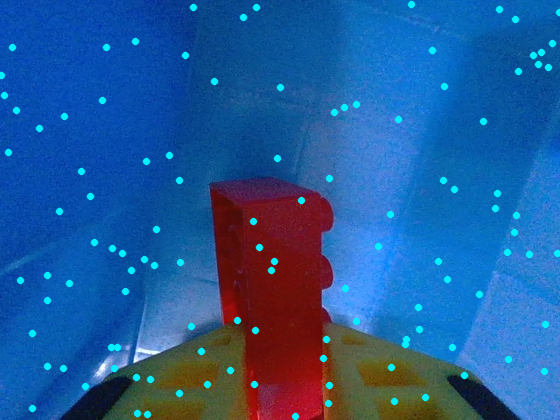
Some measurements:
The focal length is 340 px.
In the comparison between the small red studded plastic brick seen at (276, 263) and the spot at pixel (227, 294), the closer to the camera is the small red studded plastic brick seen at (276, 263).
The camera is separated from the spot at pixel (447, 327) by 5.2 inches.
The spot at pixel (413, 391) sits 2.3 inches from the camera.
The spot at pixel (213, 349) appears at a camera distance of 2.9 inches.
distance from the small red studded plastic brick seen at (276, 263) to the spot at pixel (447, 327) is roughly 3.6 inches
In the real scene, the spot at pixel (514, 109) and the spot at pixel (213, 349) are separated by 4.7 inches, point to point.
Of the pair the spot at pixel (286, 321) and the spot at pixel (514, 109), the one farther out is the spot at pixel (514, 109).
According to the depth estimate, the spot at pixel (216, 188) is 3.8 inches from the camera.
